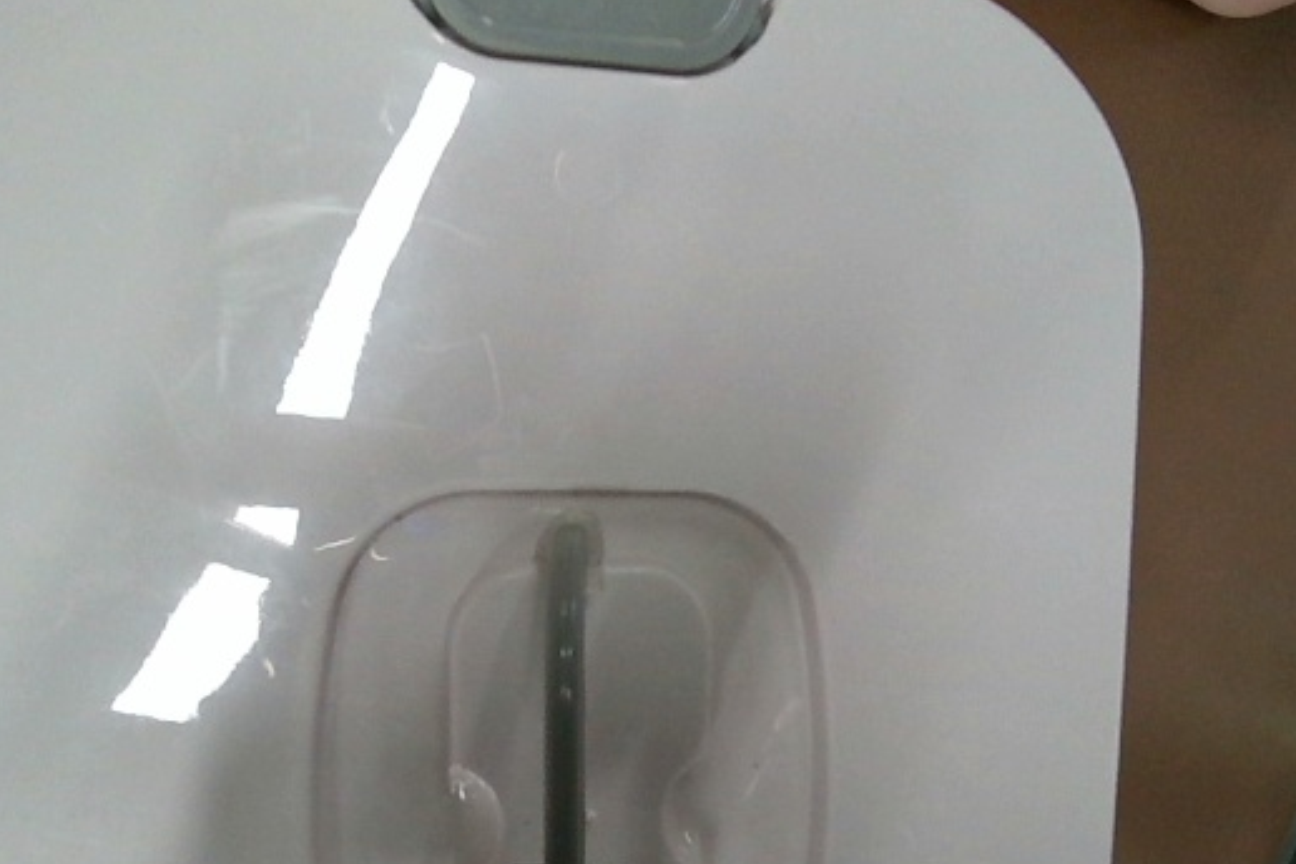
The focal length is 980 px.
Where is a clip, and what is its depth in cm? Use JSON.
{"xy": [581, 6], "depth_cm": 17.8}
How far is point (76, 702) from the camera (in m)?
0.175
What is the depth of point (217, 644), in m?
0.181
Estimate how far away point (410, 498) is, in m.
0.187
